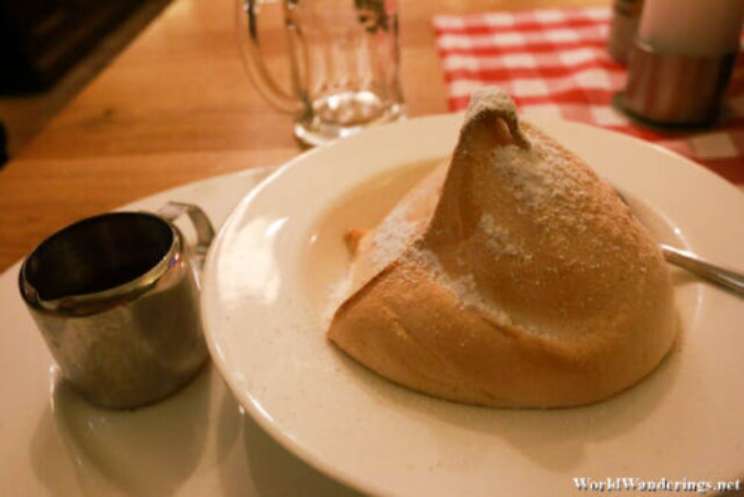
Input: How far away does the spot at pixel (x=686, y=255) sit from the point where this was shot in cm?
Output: 39.6 centimetres
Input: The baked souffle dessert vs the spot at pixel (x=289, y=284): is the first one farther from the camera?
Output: No
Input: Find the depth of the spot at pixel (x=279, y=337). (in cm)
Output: 36.7 centimetres
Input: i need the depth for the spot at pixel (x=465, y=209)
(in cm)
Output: 35.7 centimetres
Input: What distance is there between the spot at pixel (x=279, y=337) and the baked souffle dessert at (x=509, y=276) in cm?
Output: 10.3 centimetres
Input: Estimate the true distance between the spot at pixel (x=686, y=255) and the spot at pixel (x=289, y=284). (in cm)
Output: 18.7 centimetres
